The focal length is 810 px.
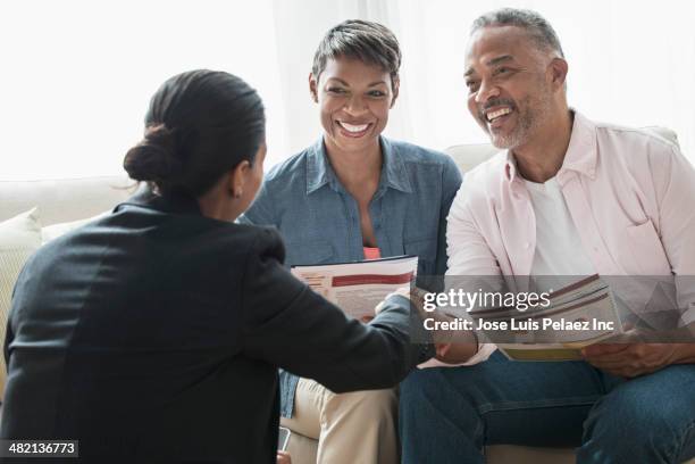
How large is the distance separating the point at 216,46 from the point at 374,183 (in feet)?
4.21

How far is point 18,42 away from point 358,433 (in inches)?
79.3

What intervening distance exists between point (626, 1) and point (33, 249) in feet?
7.93

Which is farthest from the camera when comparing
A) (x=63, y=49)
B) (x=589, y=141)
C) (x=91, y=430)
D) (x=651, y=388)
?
(x=63, y=49)

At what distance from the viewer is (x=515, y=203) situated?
1.85 meters

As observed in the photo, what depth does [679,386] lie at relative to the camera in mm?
1468

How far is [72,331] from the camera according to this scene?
1.04 m

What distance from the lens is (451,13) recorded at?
3271 mm

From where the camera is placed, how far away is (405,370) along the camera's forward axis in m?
1.21

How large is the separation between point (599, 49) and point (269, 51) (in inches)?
51.4

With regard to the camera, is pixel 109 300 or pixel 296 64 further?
pixel 296 64

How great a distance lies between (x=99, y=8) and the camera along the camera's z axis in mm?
2924

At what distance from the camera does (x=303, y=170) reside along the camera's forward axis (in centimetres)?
208

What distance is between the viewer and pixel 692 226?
5.45 ft

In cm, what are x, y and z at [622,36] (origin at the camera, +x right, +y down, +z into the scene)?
(109, -77, 321)

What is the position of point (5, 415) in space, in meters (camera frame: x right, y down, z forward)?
(-0.46, 0.24, 1.08)

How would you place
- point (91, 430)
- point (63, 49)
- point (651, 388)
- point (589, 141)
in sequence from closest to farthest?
1. point (91, 430)
2. point (651, 388)
3. point (589, 141)
4. point (63, 49)

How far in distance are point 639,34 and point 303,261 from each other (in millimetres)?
1921

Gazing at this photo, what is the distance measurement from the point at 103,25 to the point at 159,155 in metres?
2.05

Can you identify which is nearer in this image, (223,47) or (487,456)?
(487,456)

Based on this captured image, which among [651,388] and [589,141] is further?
[589,141]

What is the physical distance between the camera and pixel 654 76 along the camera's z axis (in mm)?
3248

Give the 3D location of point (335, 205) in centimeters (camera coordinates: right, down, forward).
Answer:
(-3, -7, 203)
